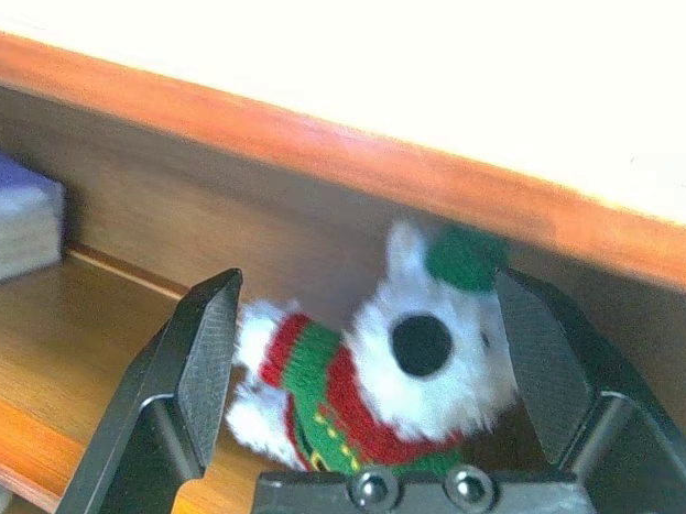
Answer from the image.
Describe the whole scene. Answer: A gripper with two dark jaws is reaching into a wooden shelf compartment. A fluffy white stuffed animal dressed in red and green is between the jaws, tilted to one side. Part of a block-shaped object with a blue top shows at the left, and the area above the shelf's edge is very bright.
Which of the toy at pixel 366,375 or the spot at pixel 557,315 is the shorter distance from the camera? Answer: the spot at pixel 557,315
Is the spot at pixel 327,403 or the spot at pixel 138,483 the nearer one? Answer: the spot at pixel 138,483
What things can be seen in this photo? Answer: A white plush animal in a festive outfit, a wooden shelf, part of a block-shaped object with a blue top, and the dark jaws of a gripper.
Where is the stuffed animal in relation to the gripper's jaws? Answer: It is between the two jaws.
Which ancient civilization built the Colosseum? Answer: The ancient Romans built the Colosseum.
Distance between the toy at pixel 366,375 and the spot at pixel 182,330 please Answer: approximately 8.3cm
